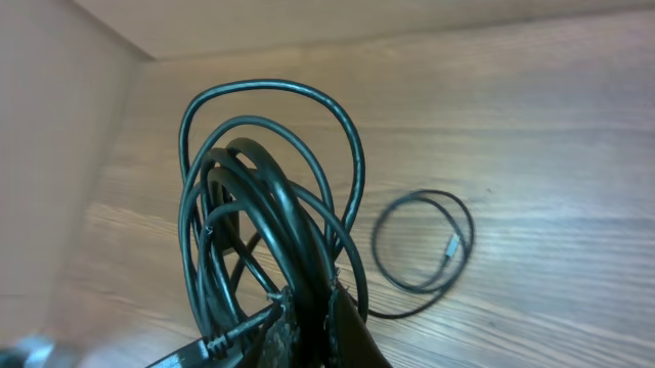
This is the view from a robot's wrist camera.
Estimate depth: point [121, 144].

In camera coordinates, point [121, 144] has a depth of 31.5in.

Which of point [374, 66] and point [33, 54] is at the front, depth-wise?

Between point [33, 54] and point [374, 66], the nearer to the camera turns out to be point [374, 66].

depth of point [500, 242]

Point [500, 242] has a depth from the camera of 15.3in.

